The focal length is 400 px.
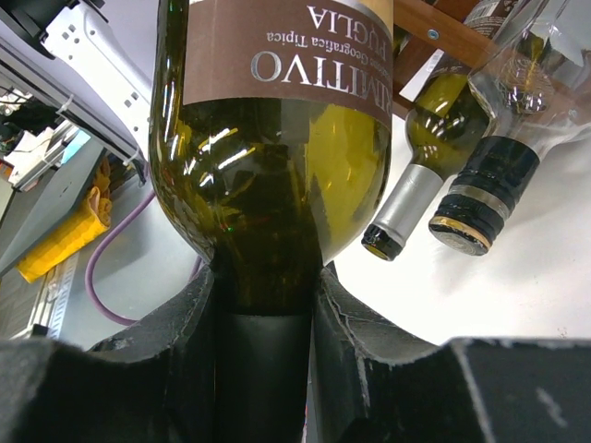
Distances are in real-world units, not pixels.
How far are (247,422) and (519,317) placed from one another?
0.836ft

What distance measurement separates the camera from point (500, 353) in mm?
35

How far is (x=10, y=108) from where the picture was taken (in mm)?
1080

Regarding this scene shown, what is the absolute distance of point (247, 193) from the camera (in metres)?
0.10

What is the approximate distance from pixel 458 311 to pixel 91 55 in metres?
0.42

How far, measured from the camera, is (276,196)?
0.10 m

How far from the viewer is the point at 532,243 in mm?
313

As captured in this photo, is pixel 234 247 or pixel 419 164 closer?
pixel 234 247

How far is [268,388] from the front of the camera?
104 mm

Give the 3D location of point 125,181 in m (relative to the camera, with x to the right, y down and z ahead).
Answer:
(-0.340, -0.080, 0.775)

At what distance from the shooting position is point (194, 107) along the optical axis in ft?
0.32

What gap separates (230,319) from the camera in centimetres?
10.8

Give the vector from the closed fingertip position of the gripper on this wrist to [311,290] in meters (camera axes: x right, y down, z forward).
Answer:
(0.016, 0.002, -0.035)

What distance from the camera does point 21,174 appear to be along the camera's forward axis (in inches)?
45.58

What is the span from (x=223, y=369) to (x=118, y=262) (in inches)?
23.66

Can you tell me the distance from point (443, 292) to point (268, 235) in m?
0.27

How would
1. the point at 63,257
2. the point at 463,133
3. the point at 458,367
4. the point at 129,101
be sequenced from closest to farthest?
the point at 458,367, the point at 463,133, the point at 129,101, the point at 63,257

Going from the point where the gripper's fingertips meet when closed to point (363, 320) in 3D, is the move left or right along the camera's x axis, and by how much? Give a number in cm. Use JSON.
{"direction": "right", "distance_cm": 2.6}

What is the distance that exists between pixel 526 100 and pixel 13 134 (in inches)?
54.54

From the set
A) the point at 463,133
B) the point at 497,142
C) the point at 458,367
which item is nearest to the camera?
the point at 458,367

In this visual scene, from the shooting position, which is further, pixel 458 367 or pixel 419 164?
pixel 419 164

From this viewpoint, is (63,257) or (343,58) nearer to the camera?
(343,58)

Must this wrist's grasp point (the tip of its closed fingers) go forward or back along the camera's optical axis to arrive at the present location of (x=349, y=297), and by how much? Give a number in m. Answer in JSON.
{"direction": "back", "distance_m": 0.043}

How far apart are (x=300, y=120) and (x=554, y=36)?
5.96 inches

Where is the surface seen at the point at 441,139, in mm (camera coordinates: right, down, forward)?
(104, -58, 292)

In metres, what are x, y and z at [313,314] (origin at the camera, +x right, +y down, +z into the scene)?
(0.005, 0.027, 0.118)

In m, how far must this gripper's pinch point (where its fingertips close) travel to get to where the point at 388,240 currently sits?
0.15
